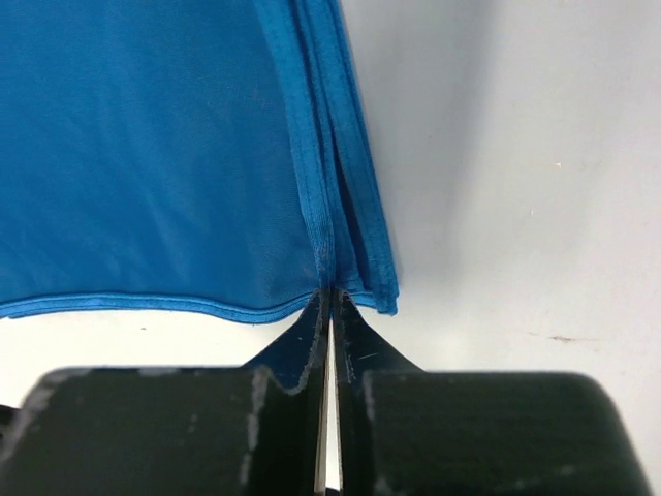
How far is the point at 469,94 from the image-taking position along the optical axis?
4.15 inches

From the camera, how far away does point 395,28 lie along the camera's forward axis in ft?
0.333

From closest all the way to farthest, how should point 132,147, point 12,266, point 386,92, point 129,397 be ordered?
point 129,397 < point 386,92 < point 132,147 < point 12,266

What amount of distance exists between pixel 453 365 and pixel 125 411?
0.151 meters

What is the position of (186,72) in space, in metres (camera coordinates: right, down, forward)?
(-0.045, -0.054, 0.122)

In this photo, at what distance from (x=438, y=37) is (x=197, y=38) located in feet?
0.221

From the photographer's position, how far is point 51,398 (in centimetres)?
3.3

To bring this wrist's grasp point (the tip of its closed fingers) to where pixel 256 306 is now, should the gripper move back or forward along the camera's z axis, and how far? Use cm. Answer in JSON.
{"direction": "forward", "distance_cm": 2.7}

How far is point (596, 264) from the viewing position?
4.79 inches

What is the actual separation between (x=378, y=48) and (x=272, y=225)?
70mm

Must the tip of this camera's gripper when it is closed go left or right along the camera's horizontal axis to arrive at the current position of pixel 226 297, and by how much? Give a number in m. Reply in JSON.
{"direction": "left", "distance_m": 0.047}

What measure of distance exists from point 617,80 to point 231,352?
189 mm

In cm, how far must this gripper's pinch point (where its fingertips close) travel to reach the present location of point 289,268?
2.1

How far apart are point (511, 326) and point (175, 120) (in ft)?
0.448

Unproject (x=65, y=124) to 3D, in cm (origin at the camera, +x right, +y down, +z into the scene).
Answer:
(-9.8, -4.6, 14.5)

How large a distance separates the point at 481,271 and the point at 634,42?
0.238ft

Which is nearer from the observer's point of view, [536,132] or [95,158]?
[536,132]

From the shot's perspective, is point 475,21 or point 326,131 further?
point 326,131

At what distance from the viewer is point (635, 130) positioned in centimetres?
9.9

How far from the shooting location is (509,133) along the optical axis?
10.8 centimetres

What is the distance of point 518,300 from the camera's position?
0.451ft

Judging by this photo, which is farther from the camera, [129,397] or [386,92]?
[386,92]

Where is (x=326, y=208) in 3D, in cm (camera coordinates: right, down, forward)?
(-0.3, -1.4, 13.2)

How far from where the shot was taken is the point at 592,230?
11.6cm

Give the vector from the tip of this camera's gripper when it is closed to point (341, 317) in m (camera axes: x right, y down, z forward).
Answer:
(0.003, 0.002, -0.038)

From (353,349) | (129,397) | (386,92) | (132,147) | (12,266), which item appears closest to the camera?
(129,397)

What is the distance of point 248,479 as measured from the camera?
0.107 feet
